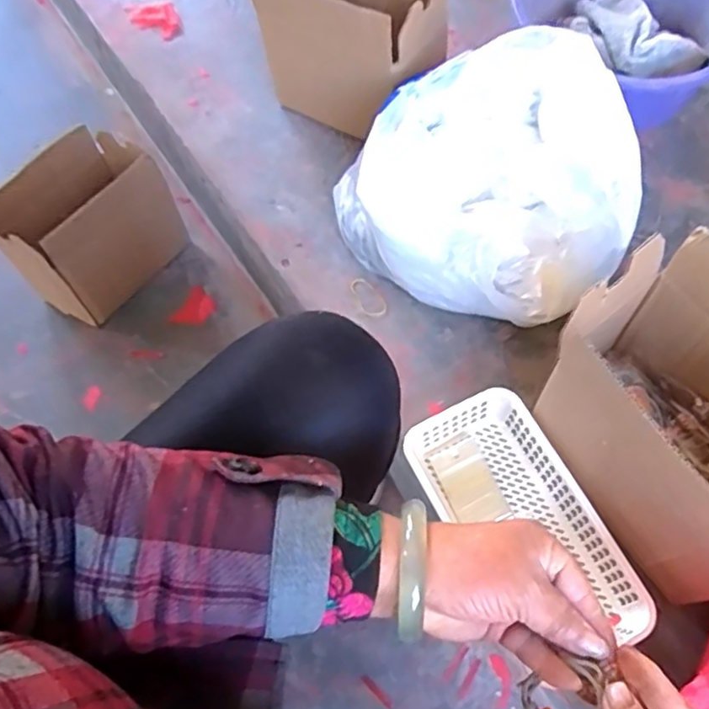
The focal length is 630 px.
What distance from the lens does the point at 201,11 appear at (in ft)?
3.25

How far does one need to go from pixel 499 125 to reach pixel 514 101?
3.5 centimetres

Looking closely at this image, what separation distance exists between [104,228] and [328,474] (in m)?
0.62

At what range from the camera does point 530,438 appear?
0.62 m

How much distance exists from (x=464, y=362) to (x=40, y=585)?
1.614 ft

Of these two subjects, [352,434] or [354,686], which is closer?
[352,434]

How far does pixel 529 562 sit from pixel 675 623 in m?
0.35

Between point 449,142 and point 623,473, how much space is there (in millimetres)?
391

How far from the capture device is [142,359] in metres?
0.97

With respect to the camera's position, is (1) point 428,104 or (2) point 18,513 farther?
(1) point 428,104

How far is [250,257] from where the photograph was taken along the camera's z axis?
0.81 meters

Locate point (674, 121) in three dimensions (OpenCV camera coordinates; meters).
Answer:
(0.421, -0.302, 0.822)

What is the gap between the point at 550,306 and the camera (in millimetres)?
595

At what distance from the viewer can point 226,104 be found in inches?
35.55

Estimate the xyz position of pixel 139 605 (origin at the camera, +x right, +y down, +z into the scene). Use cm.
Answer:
(-10.5, 12.4, 31.4)

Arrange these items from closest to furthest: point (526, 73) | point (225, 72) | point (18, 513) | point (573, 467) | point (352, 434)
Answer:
point (18, 513) < point (352, 434) < point (573, 467) < point (526, 73) < point (225, 72)

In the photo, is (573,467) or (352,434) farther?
(573,467)

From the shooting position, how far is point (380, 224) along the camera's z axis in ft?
2.14

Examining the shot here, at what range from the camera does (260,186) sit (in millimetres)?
827

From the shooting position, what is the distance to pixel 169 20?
0.98 metres

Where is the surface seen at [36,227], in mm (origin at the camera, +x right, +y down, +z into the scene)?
(-420, -165, 911)

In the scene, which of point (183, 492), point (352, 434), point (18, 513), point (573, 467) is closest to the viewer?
point (18, 513)

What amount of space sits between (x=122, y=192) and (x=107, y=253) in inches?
3.43
